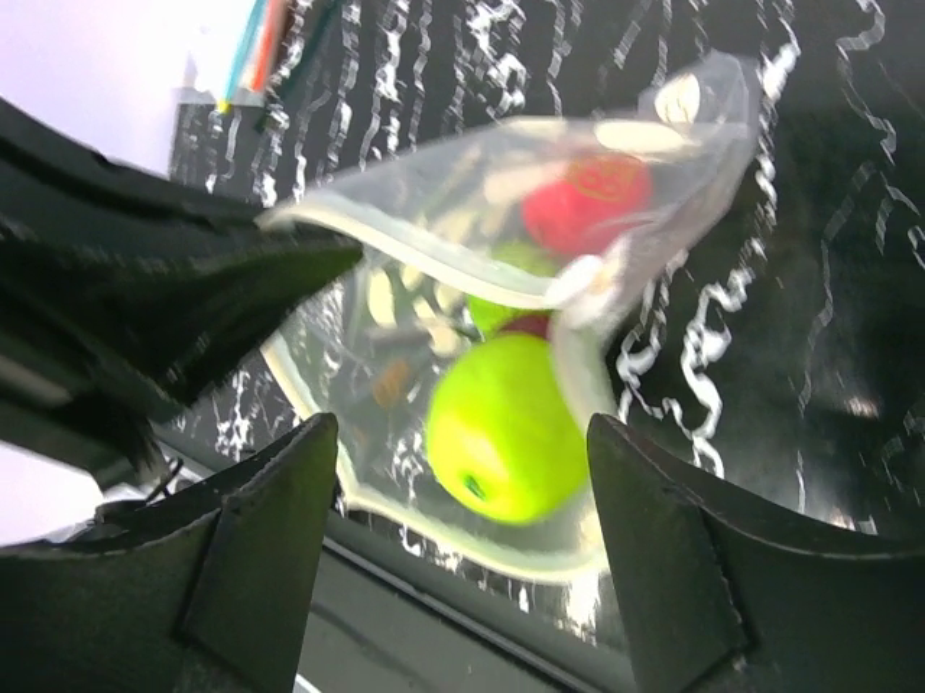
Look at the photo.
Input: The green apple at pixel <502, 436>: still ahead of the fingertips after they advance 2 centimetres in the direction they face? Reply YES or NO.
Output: YES.
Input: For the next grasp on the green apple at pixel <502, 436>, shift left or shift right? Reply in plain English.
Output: Right, judging by the image.
